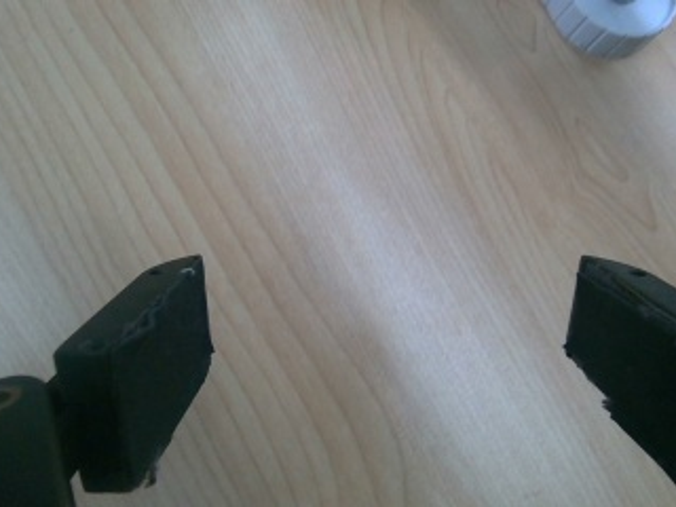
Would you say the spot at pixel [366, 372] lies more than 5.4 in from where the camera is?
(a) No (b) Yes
b
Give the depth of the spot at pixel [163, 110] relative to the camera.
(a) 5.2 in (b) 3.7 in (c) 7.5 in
c
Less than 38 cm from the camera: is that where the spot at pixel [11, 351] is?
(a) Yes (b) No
a
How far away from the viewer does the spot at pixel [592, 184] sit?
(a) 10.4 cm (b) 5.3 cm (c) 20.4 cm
c
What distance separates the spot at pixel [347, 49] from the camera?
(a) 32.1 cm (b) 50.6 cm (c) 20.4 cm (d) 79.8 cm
c
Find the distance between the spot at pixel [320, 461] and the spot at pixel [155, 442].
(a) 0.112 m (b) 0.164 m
a
